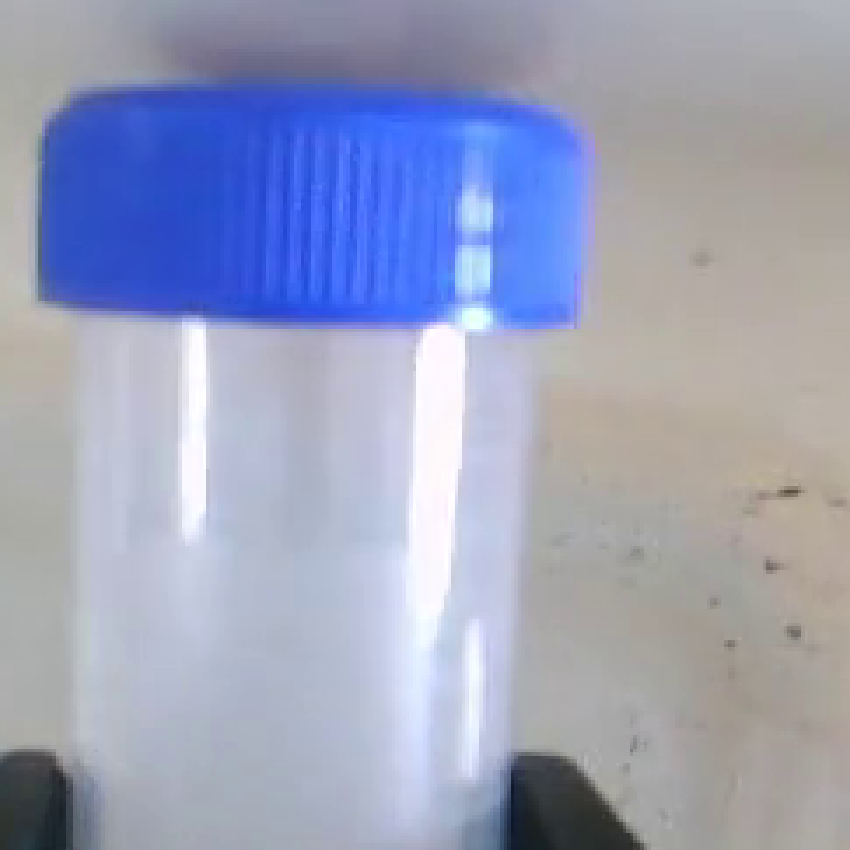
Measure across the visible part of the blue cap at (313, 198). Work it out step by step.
True size ≈ 1.3 cm
Opposite edges: (311, 327), (315, 86)
Size in the image = √((315 − 311)² + (327 − 86)²) = 241 px
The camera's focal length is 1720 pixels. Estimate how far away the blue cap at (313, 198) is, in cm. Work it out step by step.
Depth = focal length × true size ÷ size in the image = 1720 × 1.3 ÷ 241 = 9.3 cm
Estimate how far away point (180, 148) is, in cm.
9.0
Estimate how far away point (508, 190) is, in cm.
9.2
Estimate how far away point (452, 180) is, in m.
0.090
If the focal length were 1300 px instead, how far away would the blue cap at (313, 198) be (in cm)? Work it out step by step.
Depth = focal length × true size ÷ size in the image = 1300 × 1.3 ÷ 241 = 7.0 cm
